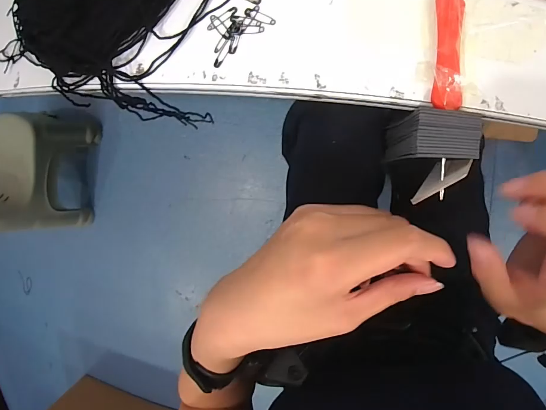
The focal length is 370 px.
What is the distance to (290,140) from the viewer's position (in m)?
0.52

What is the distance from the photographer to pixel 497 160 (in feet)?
2.66

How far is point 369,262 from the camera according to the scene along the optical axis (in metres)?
0.16

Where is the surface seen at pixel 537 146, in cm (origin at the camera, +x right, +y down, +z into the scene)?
(65.7, -14.8, 74.3)

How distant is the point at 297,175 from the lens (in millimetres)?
515

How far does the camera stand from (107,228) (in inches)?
39.89

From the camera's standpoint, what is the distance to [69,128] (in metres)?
0.85

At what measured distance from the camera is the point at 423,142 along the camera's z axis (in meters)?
0.16

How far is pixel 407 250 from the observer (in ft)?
0.52

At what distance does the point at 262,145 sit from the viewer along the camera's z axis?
93.0 cm
